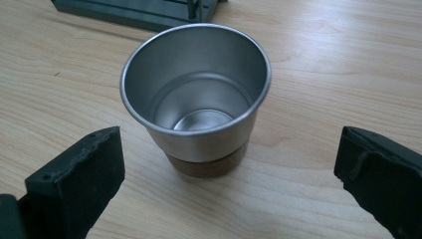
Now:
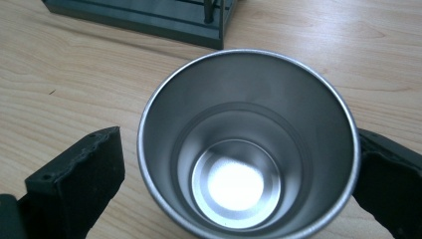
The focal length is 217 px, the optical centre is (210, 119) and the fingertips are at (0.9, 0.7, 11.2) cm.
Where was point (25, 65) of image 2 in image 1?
[34, 52]
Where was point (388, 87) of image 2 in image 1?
[338, 71]
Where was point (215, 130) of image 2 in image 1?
[190, 100]
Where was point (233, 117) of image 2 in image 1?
[203, 87]
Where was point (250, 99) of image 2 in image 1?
[213, 68]
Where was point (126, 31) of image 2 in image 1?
[123, 26]
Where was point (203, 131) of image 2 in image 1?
[180, 99]
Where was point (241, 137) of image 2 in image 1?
[211, 108]
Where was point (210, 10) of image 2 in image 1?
[193, 8]
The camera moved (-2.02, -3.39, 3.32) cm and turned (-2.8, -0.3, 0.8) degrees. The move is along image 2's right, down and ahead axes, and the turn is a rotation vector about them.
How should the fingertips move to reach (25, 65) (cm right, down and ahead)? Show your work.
Same point in image 1: (34, 52)
Lens distortion: small
Corrected for the turn = (34, 52) rotated by (2.8, 0.3, -0.8) degrees = (32, 43)
Parallax in y = 43 - 65 = -22 px
Pixels from centre = 43 - 119 = -76 px
Depth = (focal length * move down - pixels from centre * move ahead) / parallax = (217 * (-3.39) - (-76) * 3.32) / (-22) = (-735.63 - (-252.32)) / (-22) = -483.31 / (-22) = 22.0 cm
Right of the camera ≈ -19.0 cm
Down from the camera ≈ -5.5 cm
Offset = (right, down, depth) - fingertips = (-19.0, -5.5, 22.0) - (0.9, 0.7, 11.2) = (-19.9, -6.2, 10.8) cm
Is that point where the fingertips would close? no
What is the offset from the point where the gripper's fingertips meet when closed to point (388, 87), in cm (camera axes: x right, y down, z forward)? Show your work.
Same point in image 1: (338, 71)
Lens distortion: small
Corrected for the turn = (338, 71) rotated by (2.8, 0.3, -0.8) degrees = (340, 58)
Parallax in x = 340 - 388 = -48 px
Pixels from centre = 340 - 210 = 130 px
Depth = (focal length * move right - pixels from centre * move ahead) / parallax = (217 * (-2.02) - 130 * 3.32) / (-48) = (-438.34 - 431.6) / (-48) = -869.94 / (-48) = 18.1 cm
Right of the camera ≈ 15.0 cm
Down from the camera ≈ -2.7 cm
Offset = (right, down, depth) - fingertips = (15.0, -2.7, 18.1) - (0.9, 0.7, 11.2) = (14.1, -3.4, 6.9) cm
Is that point where the fingertips would close? no
